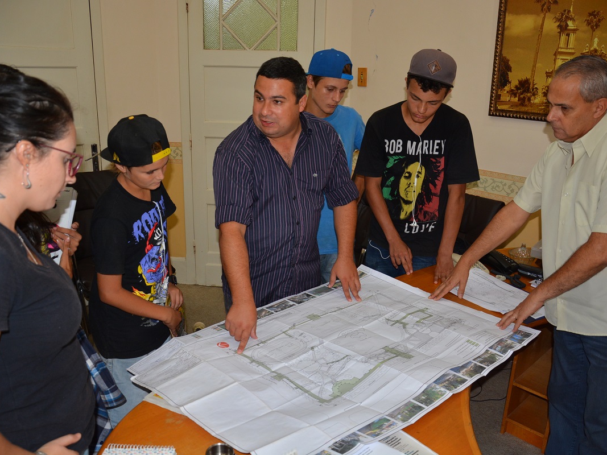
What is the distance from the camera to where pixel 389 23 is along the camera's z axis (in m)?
3.82

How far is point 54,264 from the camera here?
109cm

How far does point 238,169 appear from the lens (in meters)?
1.73

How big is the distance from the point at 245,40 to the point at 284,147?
8.16 ft

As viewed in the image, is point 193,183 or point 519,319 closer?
point 519,319

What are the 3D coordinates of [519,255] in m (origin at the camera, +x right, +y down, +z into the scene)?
(1.22, 0.16, 2.86)

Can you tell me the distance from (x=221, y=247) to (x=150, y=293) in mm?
392

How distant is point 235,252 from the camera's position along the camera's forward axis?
164 cm

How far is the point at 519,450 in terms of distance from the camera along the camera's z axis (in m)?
2.61

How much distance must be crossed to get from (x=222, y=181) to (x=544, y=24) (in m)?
2.46

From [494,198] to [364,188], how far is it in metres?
1.16

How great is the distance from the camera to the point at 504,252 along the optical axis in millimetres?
2941

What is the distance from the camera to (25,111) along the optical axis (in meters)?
0.94

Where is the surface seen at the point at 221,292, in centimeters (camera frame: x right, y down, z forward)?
(-71, 57, 443)

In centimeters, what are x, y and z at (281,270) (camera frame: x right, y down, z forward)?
(-8, 16, 191)

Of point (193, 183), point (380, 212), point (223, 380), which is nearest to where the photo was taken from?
point (223, 380)

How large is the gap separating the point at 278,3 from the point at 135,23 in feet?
3.70

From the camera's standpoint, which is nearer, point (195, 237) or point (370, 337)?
point (370, 337)

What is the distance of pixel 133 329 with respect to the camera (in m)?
1.83

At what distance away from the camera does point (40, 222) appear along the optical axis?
1.38 m

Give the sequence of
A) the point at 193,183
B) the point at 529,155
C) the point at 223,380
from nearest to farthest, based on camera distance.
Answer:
1. the point at 223,380
2. the point at 529,155
3. the point at 193,183

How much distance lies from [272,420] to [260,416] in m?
0.03
